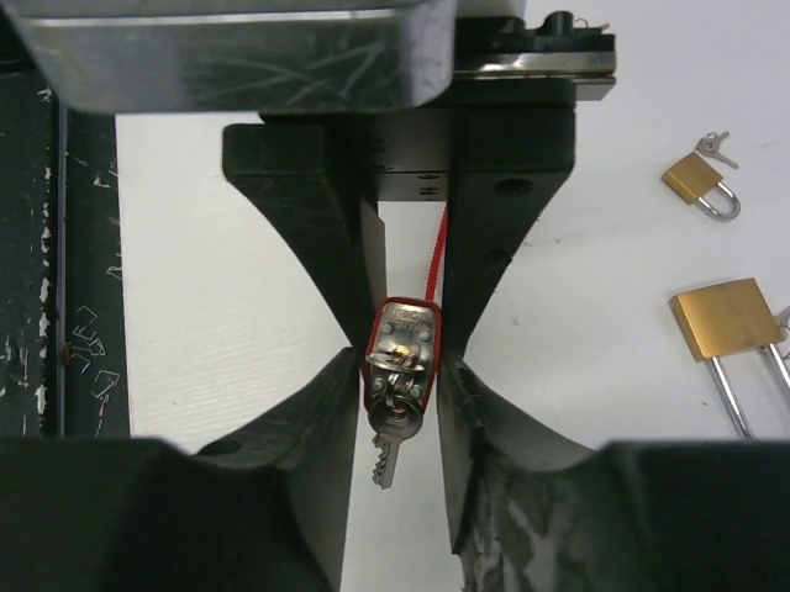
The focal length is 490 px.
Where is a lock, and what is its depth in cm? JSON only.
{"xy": [689, 178], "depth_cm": 36.3}
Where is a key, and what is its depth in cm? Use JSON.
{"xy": [388, 443], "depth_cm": 14.1}
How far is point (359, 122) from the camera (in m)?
0.102
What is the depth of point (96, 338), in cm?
30.4
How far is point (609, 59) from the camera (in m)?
0.094
